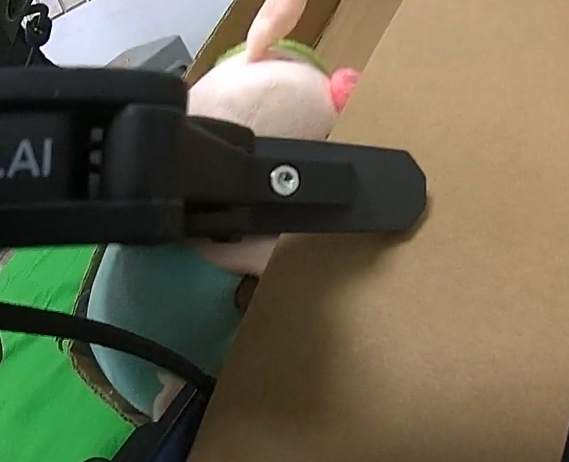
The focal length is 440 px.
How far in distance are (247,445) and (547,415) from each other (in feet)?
0.23

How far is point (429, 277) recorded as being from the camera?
107 mm

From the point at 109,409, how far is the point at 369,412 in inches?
10.03

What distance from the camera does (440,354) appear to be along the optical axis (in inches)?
3.80

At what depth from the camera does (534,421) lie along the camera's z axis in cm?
8.1

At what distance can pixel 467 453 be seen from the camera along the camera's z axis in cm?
8.3

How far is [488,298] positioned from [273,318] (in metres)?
0.06

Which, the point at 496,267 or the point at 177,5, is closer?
the point at 496,267

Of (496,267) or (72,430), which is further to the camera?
(72,430)

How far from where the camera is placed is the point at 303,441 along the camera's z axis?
97 mm

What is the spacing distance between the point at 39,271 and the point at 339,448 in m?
0.45

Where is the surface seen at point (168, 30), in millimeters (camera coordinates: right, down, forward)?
(-570, -912, 1857)

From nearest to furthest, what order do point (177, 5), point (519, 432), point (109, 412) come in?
1. point (519, 432)
2. point (109, 412)
3. point (177, 5)

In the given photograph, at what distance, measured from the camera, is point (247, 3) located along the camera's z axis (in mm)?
299

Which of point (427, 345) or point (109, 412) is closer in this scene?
point (427, 345)

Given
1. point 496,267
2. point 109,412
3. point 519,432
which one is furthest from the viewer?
point 109,412

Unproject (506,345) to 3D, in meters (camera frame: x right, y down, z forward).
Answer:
(0.051, 0.027, 0.092)

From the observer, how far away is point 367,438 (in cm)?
9.3

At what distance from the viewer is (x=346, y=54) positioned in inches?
12.97

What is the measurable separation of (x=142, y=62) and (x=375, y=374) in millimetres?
1471

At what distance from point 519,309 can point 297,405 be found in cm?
5.9

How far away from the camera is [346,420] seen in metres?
0.10

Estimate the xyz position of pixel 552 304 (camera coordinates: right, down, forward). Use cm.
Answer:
(6.4, 1.8, 9.2)
